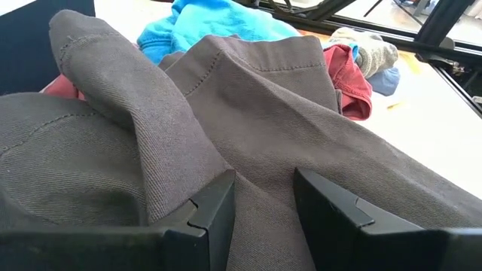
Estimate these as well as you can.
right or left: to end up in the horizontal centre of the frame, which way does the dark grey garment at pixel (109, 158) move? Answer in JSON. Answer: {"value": "right"}
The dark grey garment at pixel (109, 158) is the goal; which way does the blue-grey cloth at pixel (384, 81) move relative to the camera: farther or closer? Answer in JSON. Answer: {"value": "closer"}
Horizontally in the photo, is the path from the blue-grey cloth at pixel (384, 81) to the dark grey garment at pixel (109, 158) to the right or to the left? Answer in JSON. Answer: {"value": "left"}
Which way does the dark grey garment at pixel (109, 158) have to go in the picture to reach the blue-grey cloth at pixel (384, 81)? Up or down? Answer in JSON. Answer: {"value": "up"}
